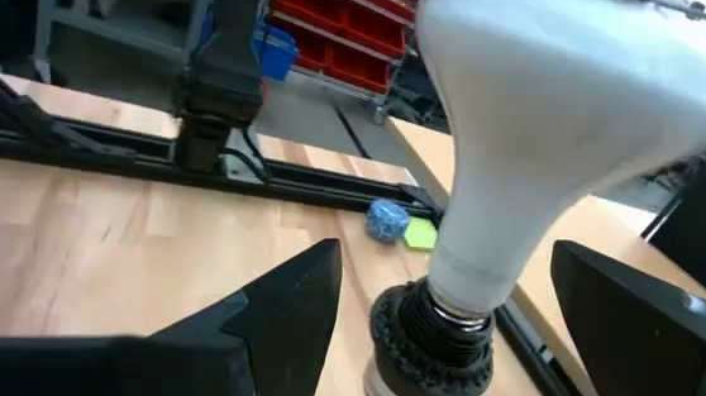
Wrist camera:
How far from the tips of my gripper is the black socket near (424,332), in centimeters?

About 4.1 cm.

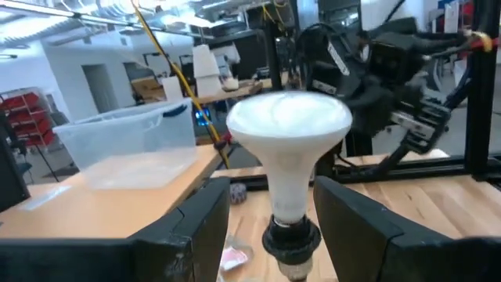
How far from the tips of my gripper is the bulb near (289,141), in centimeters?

About 6.2 cm.

